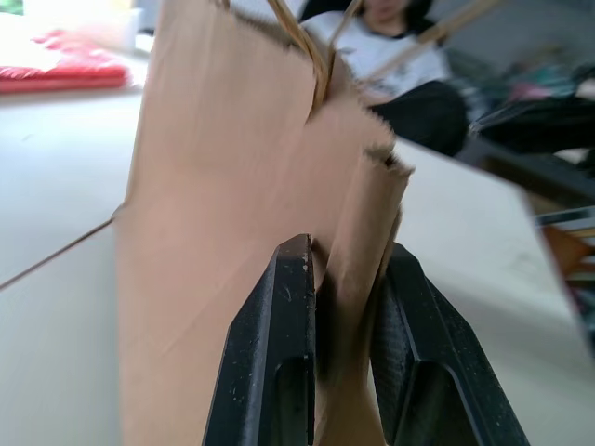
| the spot at (x=289, y=298)-the spot at (x=272, y=220) closer to camera | spot at (x=289, y=298) |
| dist the spot at (x=289, y=298) to the spot at (x=529, y=118) (inches) | 8.0 |
| the spot at (x=571, y=106) camera distance (inches) | 8.0 |
| camera-to-spot at (x=245, y=78) distance (inches) | 5.1 |
| the spot at (x=529, y=118) behind the spot at (x=328, y=104) (depth) (inches) | 4.2 |
